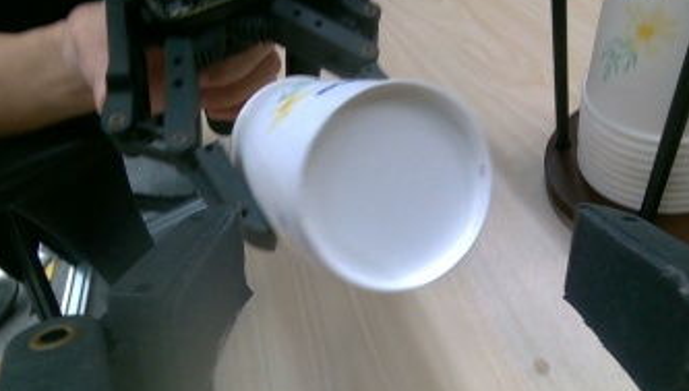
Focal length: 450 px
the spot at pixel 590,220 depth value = 8.4cm.
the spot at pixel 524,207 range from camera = 24.1cm.
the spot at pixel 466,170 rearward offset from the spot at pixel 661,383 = 5.2cm.
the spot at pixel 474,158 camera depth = 11.8cm.
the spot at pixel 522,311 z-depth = 20.4cm.
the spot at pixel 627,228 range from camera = 7.8cm.
